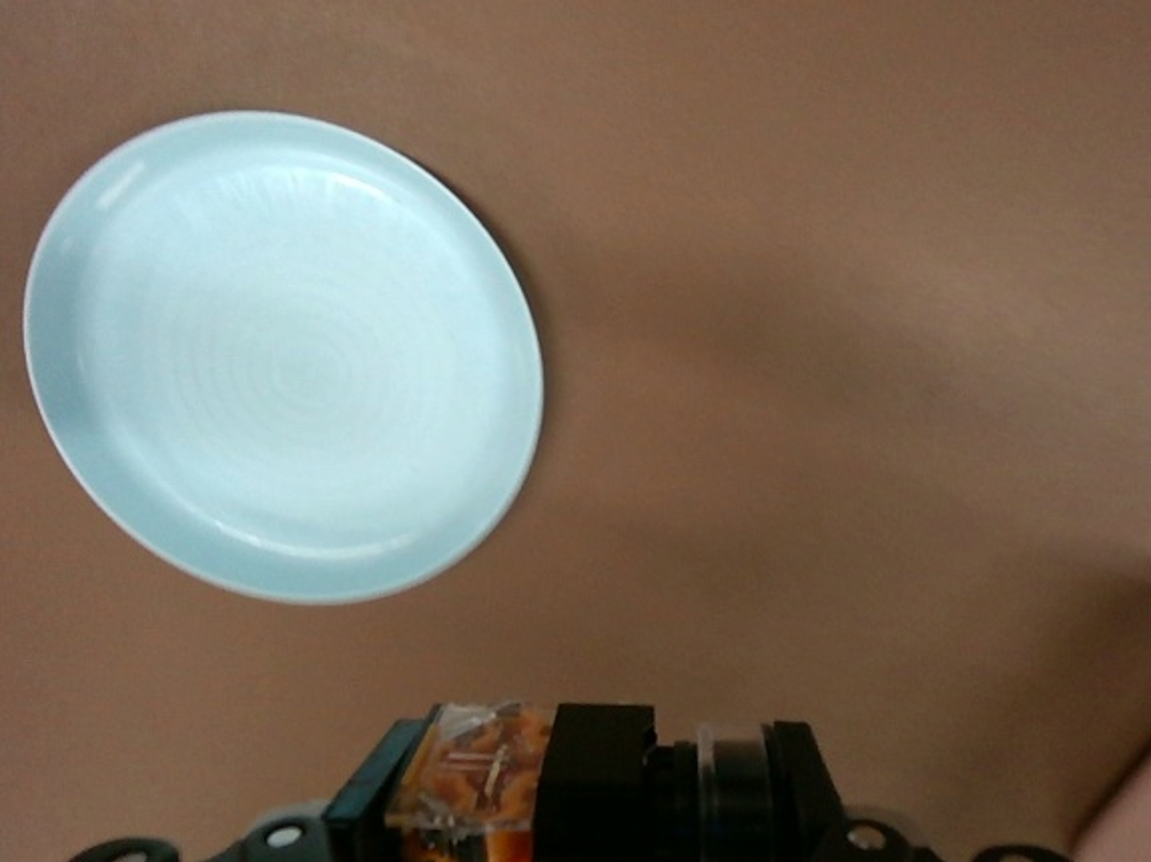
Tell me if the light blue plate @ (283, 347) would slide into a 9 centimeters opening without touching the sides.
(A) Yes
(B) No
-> (B) No
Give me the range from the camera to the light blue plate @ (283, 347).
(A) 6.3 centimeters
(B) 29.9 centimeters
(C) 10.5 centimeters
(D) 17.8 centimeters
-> (B) 29.9 centimeters
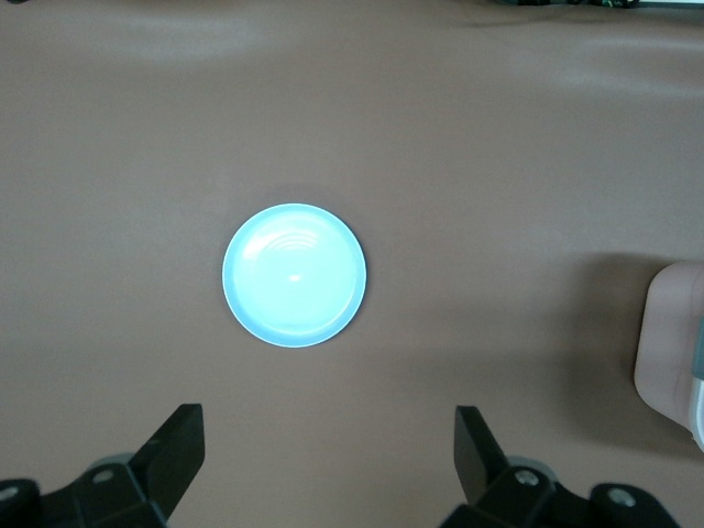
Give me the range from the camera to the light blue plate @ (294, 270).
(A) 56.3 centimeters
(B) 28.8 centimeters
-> (A) 56.3 centimeters
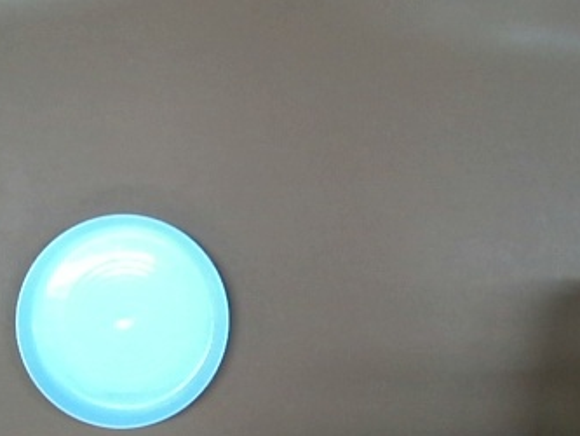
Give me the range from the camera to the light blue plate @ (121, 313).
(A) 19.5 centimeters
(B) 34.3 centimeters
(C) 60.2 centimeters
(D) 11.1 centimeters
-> (C) 60.2 centimeters
